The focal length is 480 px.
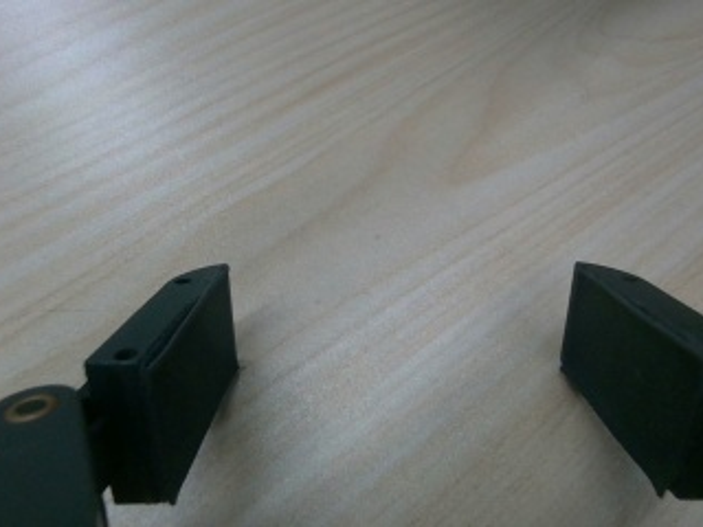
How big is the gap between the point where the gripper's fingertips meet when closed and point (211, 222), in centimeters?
5.3

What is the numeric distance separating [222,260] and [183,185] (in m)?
0.027

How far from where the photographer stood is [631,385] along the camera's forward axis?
7.3 centimetres

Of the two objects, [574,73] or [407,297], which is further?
[574,73]

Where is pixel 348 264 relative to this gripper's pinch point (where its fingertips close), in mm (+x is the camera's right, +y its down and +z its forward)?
(-14, -6, 4)

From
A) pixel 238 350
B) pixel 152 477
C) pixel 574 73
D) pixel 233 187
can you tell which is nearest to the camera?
pixel 152 477

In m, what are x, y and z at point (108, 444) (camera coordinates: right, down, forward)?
(-0.032, 0.024, 0.064)

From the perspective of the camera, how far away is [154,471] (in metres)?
0.065

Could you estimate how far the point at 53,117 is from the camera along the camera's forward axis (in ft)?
0.465

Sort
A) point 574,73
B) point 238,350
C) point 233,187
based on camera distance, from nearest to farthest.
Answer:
point 238,350 → point 233,187 → point 574,73

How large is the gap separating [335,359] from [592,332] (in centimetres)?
5.2

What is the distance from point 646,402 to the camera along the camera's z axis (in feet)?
0.229

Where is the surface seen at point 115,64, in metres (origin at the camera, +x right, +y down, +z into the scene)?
(-0.076, -0.064, 0.154)

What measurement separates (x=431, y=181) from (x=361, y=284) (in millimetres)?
37

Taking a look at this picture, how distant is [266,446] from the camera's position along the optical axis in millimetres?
95

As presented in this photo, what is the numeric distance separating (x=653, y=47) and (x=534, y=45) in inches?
1.63

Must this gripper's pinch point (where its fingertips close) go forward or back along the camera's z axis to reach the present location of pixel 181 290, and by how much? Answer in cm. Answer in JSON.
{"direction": "back", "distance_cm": 3.4}

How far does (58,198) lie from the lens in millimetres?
127

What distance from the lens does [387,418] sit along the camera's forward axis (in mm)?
98

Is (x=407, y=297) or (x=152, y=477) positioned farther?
(x=407, y=297)

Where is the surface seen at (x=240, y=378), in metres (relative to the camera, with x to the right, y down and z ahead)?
(-0.024, 0.025, 0.103)

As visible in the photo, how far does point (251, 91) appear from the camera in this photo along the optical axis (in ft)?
0.484

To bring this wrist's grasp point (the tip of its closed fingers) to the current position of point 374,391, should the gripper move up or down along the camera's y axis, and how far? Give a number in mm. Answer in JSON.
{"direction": "down", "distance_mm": 21}

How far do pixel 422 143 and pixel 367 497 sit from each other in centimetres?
9.3

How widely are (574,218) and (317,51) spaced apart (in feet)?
0.319

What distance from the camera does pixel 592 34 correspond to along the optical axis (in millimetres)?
164

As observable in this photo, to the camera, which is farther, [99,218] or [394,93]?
[394,93]
